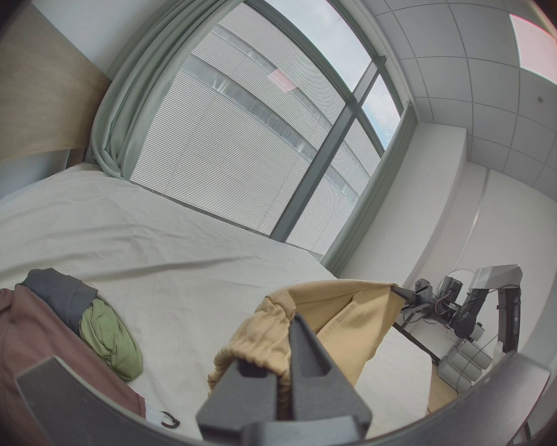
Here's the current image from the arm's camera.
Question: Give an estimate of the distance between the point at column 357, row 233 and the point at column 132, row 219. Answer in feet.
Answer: 6.9 ft

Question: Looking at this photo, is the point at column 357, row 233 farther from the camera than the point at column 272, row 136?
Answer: Yes

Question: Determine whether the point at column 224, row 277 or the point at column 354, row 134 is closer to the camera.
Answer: The point at column 224, row 277

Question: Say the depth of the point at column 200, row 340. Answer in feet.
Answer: 0.9 ft

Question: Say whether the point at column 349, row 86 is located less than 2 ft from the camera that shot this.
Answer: No

